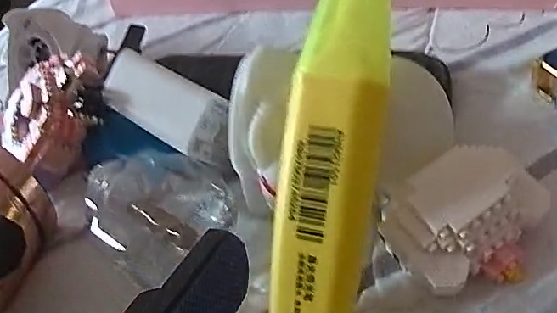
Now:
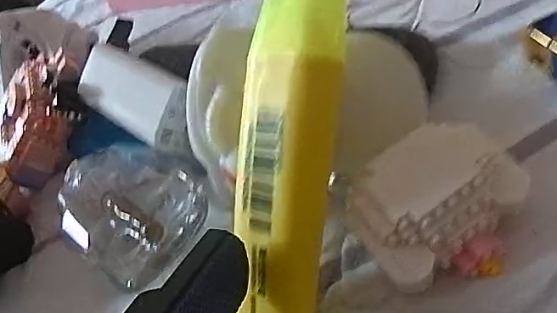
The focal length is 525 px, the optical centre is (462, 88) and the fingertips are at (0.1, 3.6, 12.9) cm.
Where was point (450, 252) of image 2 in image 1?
[480, 260]
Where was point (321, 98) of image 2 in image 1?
[368, 119]
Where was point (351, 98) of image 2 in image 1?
[393, 119]
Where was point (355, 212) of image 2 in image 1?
[395, 223]
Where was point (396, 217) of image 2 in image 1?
[437, 228]
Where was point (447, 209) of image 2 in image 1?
[482, 222]
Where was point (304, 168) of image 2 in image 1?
[355, 182]
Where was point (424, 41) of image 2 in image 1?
[440, 66]
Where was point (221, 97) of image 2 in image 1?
[264, 112]
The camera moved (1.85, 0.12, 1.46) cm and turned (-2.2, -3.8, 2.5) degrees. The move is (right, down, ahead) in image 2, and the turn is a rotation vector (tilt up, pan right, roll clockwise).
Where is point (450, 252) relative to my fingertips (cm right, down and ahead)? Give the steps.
In image 1: (480, 260)
Lens distortion: small
Corrected for the turn = (480, 260) rotated by (2.2, 3.8, -2.5) degrees = (522, 237)
Disparity in x = 522 - 450 = 72 px
Pixels from centre = 522 - 462 = 60 px
Depth = (focal length · move right - pixels from centre · move ahead) / disparity = (525 · 1.85 - 60 · 1.46) / 72 = (971.25 - 87.6) / 72 = 883.65 / 72 = 12.3 cm
Right of the camera ≈ -0.3 cm
Down from the camera ≈ 4.0 cm
Offset = (right, down, depth) - fingertips = (-0.3, 4.0, 12.3) - (0.1, 3.6, 12.9) = (-0.4, 0.4, -0.6) cm
If I closed now, would that point be between the fingertips? yes
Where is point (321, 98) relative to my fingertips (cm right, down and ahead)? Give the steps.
In image 1: (368, 119)
Lens distortion: small
Corrected for the turn = (368, 119) rotated by (2.2, 3.8, -2.5) degrees = (405, 102)
Disparity in x = 405 - 321 = 84 px
Pixels from centre = 405 - 462 = -57 px
Depth = (focal length · move right - pixels from centre · move ahead) / disparity = (525 · 1.85 - (-57) · 1.46) / 84 = (971.25 - (-83.22)) / 84 = 1054.47 / 84 = 12.6 cm
Right of the camera = (x - centre x) · depth / focal length = (321 - 462) · 12.6 / 525 = -3.4 cm
Down from the camera = (y - centre y) · depth / focal length = (98 - 88) · 12.6 / 525 = 0.2 cm
Offset = (right, down, depth) - fingertips = (-3.4, 0.2, 12.6) - (0.1, 3.6, 12.9) = (-3.5, -3.4, -0.3) cm
If I closed now, would that point be between the fingertips? no
